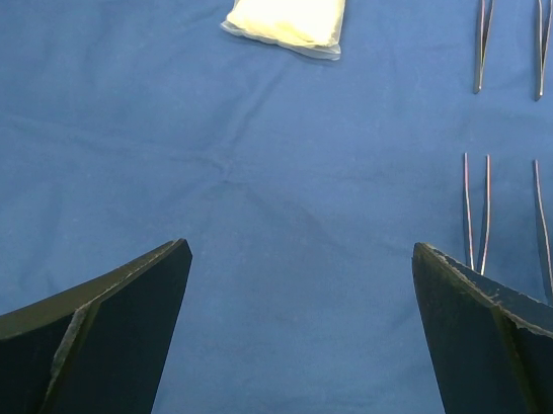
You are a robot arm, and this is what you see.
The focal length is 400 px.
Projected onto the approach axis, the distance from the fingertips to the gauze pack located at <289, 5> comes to 21.7 cm.
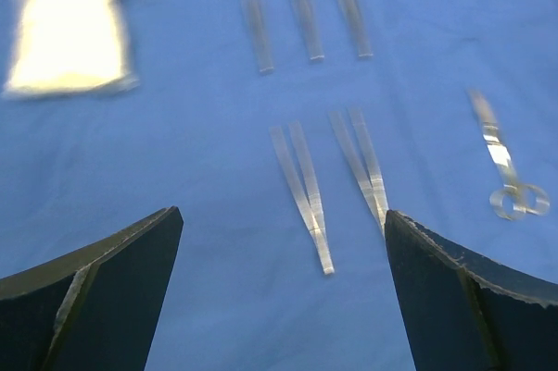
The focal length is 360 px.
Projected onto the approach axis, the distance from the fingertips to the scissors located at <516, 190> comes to 11.9 cm.
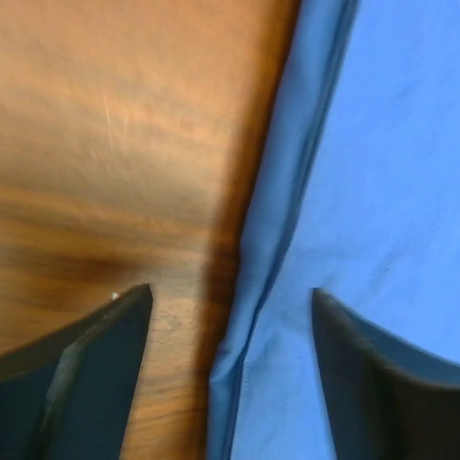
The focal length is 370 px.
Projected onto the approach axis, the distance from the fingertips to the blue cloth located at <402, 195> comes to 5.6 cm.
